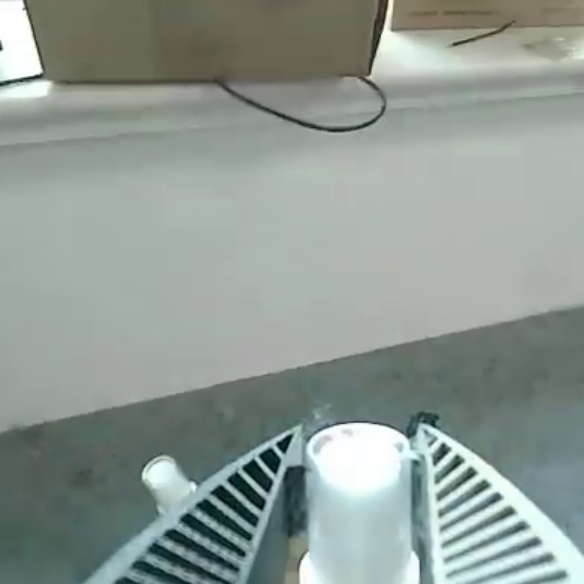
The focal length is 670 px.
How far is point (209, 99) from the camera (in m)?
0.400
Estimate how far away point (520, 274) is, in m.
0.632
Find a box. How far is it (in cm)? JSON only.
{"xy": [99, 35], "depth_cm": 36.4}
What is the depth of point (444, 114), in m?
0.499
